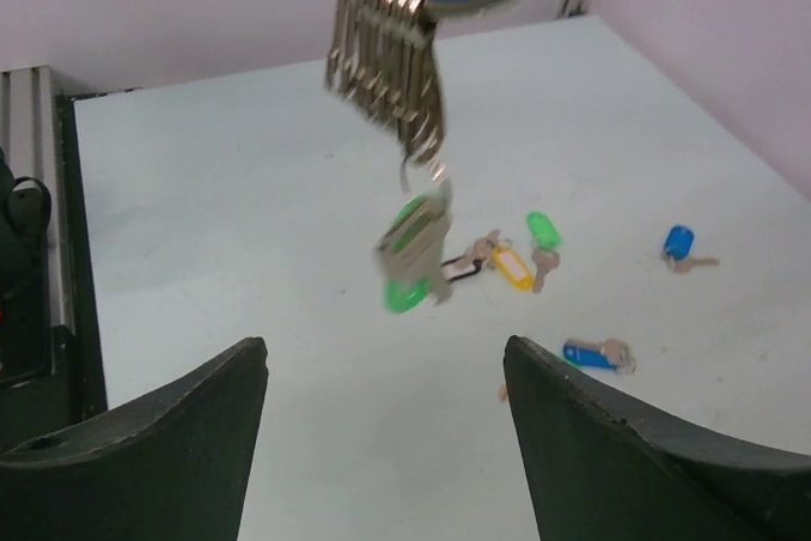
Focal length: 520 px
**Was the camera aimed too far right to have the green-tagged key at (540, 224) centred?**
no

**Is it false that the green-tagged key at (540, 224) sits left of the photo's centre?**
yes

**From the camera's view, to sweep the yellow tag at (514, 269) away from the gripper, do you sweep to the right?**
yes

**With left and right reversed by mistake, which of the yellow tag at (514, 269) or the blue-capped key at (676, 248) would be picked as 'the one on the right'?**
the yellow tag

